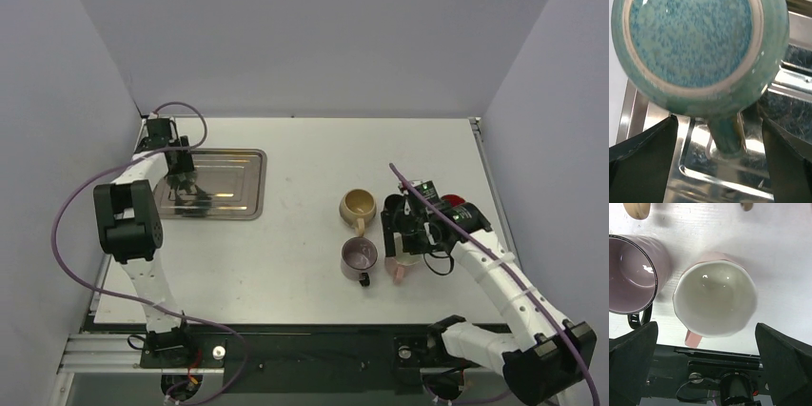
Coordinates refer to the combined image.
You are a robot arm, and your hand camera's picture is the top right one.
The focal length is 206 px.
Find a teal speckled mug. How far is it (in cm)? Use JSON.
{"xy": [698, 28], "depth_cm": 10.2}
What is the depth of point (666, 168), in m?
0.12
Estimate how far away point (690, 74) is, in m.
0.11
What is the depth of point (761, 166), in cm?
20.2
